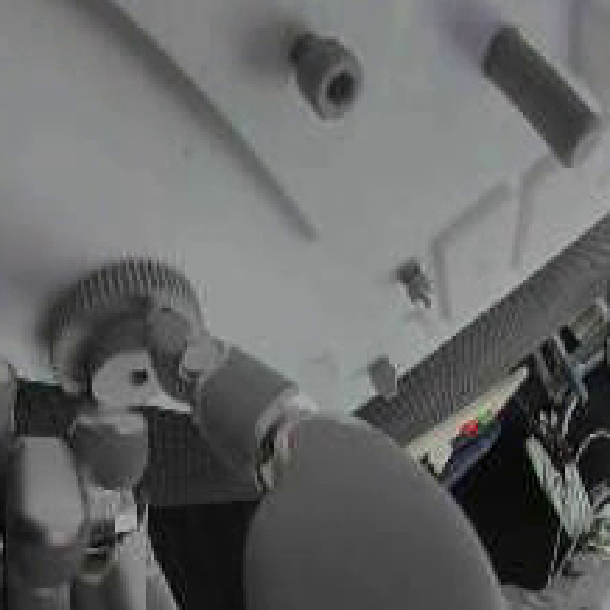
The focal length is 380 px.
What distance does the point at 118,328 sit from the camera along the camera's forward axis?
0.12 m

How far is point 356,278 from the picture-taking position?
199mm

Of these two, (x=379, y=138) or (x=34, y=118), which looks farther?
(x=379, y=138)

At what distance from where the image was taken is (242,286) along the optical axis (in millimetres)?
160

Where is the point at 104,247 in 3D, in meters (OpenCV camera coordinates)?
(-0.061, -0.017, 0.109)

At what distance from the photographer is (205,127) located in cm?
10.2

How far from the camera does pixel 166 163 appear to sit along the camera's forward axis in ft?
0.34

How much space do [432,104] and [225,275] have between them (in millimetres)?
90

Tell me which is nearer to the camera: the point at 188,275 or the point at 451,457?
the point at 188,275

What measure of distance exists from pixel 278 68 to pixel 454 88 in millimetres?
65

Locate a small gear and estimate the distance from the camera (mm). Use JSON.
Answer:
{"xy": [121, 309], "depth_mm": 115}

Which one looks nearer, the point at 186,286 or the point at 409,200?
the point at 186,286

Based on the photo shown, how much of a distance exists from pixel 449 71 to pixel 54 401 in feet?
0.62

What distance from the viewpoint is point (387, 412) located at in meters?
0.47

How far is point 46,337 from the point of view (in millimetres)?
117

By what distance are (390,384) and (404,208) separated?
0.15 meters

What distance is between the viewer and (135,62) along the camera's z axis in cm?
8.0

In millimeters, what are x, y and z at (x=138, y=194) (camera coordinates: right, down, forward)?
(-46, -28, 104)
